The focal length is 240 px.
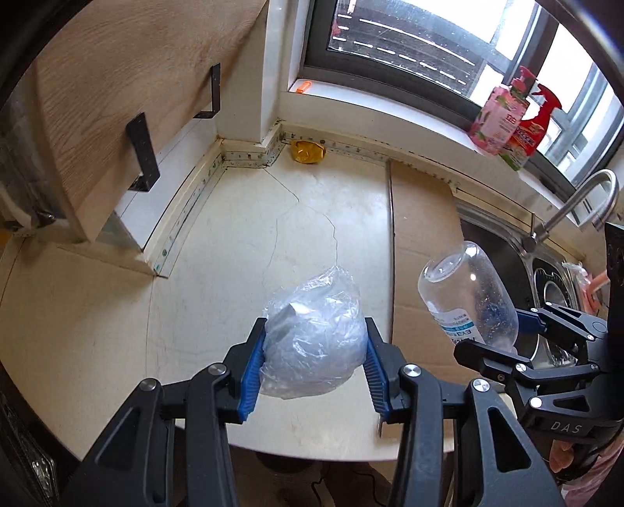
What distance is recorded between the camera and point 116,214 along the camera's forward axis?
0.198 m

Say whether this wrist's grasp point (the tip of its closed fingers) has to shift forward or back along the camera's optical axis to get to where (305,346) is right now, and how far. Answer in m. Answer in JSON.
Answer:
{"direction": "back", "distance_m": 0.044}

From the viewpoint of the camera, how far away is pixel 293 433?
0.227m

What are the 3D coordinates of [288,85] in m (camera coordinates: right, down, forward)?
(-0.044, -0.361, 0.387)

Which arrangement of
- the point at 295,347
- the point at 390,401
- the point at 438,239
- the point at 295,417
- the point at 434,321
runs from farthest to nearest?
the point at 438,239 > the point at 434,321 > the point at 295,417 > the point at 295,347 > the point at 390,401

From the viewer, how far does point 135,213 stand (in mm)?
232

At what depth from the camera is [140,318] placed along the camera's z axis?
0.260 metres

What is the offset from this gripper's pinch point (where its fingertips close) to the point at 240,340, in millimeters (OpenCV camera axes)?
(-84, 58, 142)

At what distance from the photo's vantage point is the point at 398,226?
0.385 metres

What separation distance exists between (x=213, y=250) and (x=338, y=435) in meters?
0.295

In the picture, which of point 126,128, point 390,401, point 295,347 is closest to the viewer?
point 390,401

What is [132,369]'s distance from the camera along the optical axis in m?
0.225

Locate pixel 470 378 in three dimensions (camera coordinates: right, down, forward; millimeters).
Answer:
(238, 170, 271)

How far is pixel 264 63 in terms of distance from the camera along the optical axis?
0.873 ft

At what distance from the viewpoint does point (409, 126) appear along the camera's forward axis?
0.413 meters

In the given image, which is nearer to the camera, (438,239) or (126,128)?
(126,128)

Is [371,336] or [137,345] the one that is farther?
[137,345]

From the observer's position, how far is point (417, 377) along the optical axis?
0.069 meters

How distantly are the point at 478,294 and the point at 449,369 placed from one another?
228 mm

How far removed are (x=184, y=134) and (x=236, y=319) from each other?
0.277 meters

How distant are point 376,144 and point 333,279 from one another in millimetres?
456

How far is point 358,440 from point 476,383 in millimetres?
239

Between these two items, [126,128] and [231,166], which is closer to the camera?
[126,128]

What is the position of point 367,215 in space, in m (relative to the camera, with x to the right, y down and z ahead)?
(0.098, -0.084, 0.400)

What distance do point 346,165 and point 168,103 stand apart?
14.41 inches

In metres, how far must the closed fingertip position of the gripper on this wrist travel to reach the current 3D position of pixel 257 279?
0.197

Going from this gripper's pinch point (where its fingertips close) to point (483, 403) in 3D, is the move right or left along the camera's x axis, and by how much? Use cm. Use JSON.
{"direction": "right", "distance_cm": 5.5}
